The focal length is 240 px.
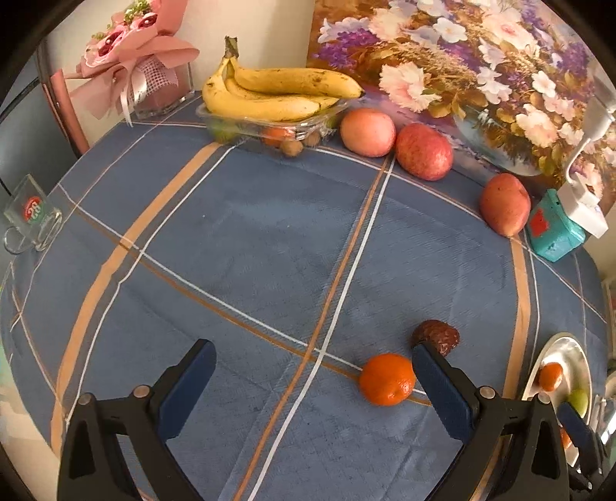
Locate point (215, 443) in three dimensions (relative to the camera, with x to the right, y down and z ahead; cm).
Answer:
(-7.1, 12.9, 13.1)

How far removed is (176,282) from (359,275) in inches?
6.35

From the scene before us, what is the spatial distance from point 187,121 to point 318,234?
0.341m

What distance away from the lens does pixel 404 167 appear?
0.860 ft

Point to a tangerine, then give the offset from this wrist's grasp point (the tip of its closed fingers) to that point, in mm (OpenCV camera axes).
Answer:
(387, 380), offset (49, 35, 4)

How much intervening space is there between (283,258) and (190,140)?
0.259 metres

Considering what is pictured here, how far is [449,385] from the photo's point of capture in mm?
69

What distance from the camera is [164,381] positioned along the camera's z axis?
6.7 cm

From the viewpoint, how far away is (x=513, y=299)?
0.189m

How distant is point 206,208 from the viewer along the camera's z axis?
8.77 inches

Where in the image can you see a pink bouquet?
(131, 58)

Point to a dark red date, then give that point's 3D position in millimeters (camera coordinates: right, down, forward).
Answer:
(439, 337), at (95, 50, 152)

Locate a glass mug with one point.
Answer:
[33,216]

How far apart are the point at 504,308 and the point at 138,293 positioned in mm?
366

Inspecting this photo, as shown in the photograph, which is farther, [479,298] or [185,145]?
[185,145]

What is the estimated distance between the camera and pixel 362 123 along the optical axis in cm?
23.7

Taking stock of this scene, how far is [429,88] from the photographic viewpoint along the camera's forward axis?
8.44 inches

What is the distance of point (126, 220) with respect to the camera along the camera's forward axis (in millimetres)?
213

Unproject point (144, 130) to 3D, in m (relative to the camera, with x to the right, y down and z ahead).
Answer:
(-0.325, -0.272, 0.312)

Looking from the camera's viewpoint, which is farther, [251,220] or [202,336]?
[251,220]

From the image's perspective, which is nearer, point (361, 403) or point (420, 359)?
point (420, 359)
